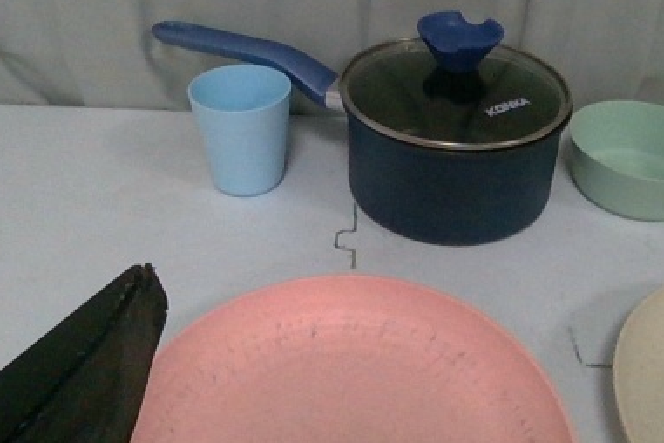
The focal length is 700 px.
**How far left or right of the fingertips is the pink plate near (351,421) in centimeters?**
Best guess: 1.7 cm to the left.

**Report the distance the pink plate near (351,421) lies ahead of the fingertips along the gripper's heading. Measure in centimeters.**
About 16.6 cm.

